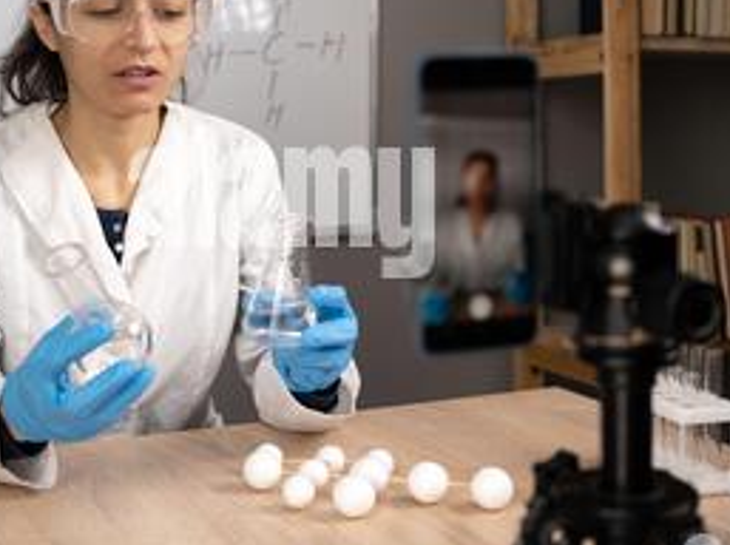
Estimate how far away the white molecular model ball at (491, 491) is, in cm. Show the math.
Edges: (468, 488), (515, 488)
True size ≈ 4.5 cm
Apparent size = 515 - 468 = 47 px
Focal length ≈ 1120 px
Depth = focal length * true size / apparent size = 1120 * 4.5 / 47 = 107.2 cm
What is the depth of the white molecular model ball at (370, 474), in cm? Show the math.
Edges: (352, 463), (387, 485)
True size ≈ 4.1 cm
Apparent size = sqrt((387 - 352)^2 + (485 - 463)^2) = 41 px
Depth = focal length * true size / apparent size = 1120 * 4.1 / 41 = 112.0 cm
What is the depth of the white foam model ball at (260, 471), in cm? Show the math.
Edges: (262, 446), (262, 490)
True size ≈ 4.5 cm
Apparent size = 490 - 446 = 44 px
Depth = focal length * true size / apparent size = 1120 * 4.5 / 44 = 114.5 cm
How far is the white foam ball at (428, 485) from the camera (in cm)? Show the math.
Edges: (406, 482), (449, 482)
True size ≈ 4.2 cm
Apparent size = 449 - 406 = 43 px
Depth = focal length * true size / apparent size = 1120 * 4.2 / 43 = 109.4 cm
